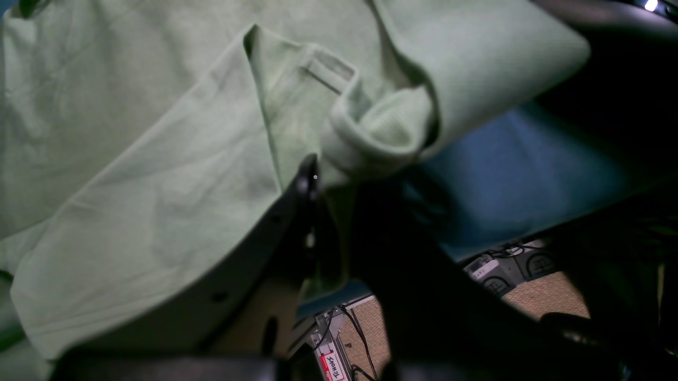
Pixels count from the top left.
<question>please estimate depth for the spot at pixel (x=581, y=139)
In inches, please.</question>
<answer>~5.1 inches</answer>
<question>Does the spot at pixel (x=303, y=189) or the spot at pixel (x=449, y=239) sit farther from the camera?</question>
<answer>The spot at pixel (x=449, y=239)</answer>
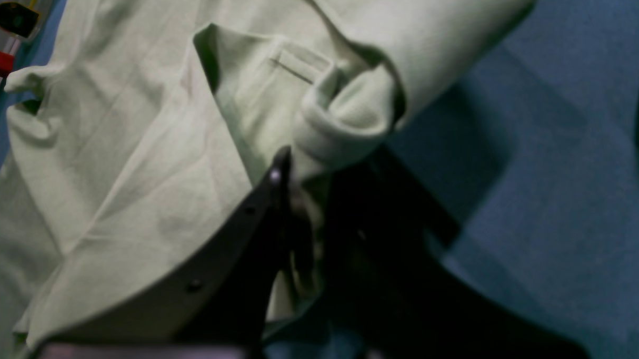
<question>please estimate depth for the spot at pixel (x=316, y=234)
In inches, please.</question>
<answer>~3.8 inches</answer>
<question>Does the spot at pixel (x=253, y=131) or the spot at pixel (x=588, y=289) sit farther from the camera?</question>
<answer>The spot at pixel (x=253, y=131)</answer>
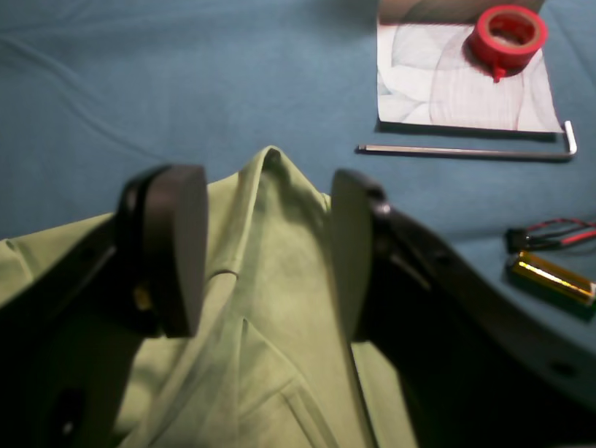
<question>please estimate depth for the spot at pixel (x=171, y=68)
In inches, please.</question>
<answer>~10.3 inches</answer>
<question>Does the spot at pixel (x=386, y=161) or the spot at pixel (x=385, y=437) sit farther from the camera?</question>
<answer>The spot at pixel (x=386, y=161)</answer>
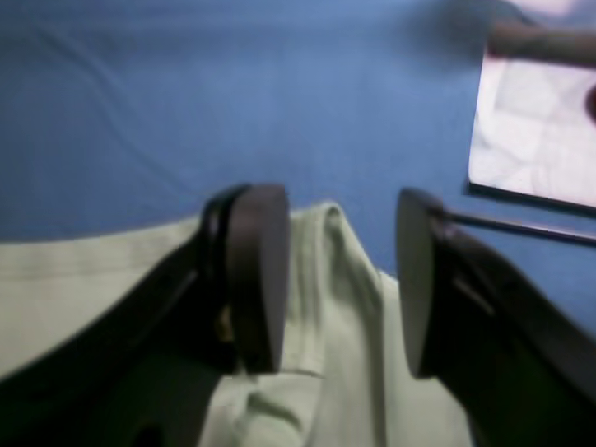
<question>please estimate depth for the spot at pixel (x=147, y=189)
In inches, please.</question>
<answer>~9.4 inches</answer>
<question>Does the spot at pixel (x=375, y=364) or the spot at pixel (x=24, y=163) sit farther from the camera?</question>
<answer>The spot at pixel (x=24, y=163)</answer>
